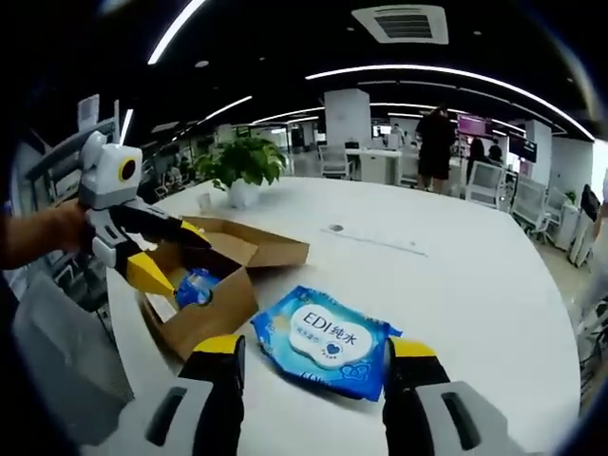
What's the distance from my viewpoint to the table located at (475, 294) in m? No need to be exact. Tell me briefly. Seen from the camera, the table located at (475, 294) lies at a depth of 0.3 m.
Is the shoe box located at (204, 285) located more distant from the camera compared to pixel (196, 134)? (yes/no) no
Determine whether pixel (214, 329) is positioned farther from the camera than the potted plant located at (243, 167). (yes/no) no
Which is the far one, pixel (153, 196) or pixel (294, 240)? Tell me briefly. Between pixel (294, 240) and pixel (153, 196), the one that lies farther from the camera is pixel (153, 196).
